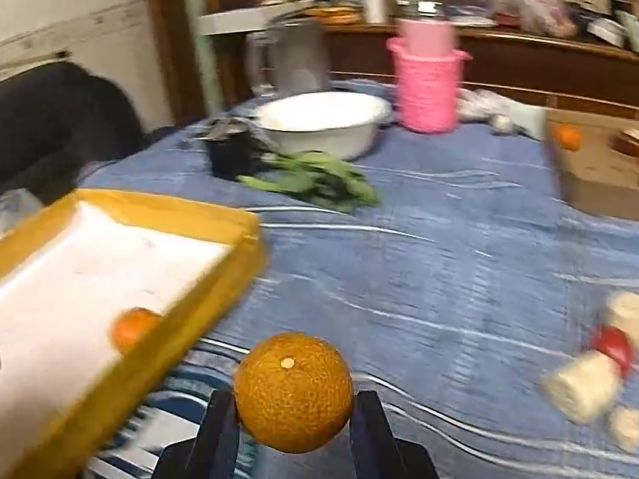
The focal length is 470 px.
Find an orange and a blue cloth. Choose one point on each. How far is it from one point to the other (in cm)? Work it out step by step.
Orange: pixel (294, 381), depth ≈ 10.9 cm
Blue cloth: pixel (453, 293), depth ≈ 30.2 cm
Gap across the image ≈ 11.2 cm
Depth gap = 30.2 - 10.9 = 19.3 cm
Distance = √(gap across the image² + depth gap²) = √(11.2² + 19.3²) = 22.3 cm
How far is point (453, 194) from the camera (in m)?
0.410
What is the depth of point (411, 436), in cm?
22.3
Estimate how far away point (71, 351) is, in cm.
30.3
